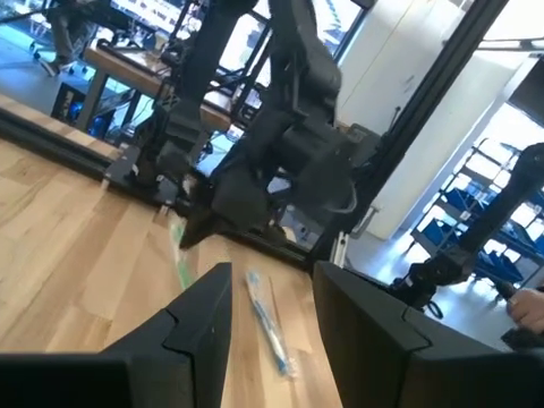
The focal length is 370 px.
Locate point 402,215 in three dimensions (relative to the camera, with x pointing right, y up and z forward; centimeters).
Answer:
(158.1, -14.6, 459.7)

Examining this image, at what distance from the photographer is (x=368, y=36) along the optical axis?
4144 millimetres

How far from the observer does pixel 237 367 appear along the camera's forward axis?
40.5 cm

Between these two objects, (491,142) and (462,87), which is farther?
(491,142)

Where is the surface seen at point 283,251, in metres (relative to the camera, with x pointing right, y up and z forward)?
(0.021, -0.092, 0.719)

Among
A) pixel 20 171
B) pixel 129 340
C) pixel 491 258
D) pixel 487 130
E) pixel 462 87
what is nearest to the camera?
pixel 129 340

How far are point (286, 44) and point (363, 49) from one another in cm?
421.1

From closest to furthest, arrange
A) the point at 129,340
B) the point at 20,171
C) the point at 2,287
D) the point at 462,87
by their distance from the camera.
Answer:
the point at 129,340, the point at 2,287, the point at 20,171, the point at 462,87

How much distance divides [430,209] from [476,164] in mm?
750

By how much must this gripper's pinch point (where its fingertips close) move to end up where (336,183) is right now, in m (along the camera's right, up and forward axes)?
(0.062, 0.041, 0.265)

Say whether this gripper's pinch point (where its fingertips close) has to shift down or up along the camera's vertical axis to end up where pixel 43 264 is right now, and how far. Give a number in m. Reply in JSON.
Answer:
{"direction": "down", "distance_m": 0.046}

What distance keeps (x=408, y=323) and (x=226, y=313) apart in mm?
39

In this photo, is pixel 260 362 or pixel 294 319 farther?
pixel 294 319

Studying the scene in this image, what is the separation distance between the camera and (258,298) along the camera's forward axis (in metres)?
0.543

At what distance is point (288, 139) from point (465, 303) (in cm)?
423.2

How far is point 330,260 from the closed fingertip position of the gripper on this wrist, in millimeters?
596

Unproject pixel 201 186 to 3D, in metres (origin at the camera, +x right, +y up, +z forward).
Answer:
(-0.082, 0.020, 0.417)

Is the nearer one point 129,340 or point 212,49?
point 129,340

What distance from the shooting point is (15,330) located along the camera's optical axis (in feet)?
0.977

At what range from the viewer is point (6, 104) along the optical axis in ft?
2.142

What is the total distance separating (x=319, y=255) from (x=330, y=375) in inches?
10.45

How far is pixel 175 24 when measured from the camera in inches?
134.02

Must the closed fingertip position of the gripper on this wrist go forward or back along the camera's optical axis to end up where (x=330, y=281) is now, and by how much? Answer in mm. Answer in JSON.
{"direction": "back", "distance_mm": 18}

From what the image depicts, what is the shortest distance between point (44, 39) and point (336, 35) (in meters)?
3.216

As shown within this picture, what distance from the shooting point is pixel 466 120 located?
423.3cm

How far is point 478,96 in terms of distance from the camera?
415.6 centimetres

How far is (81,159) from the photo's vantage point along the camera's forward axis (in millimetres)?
603
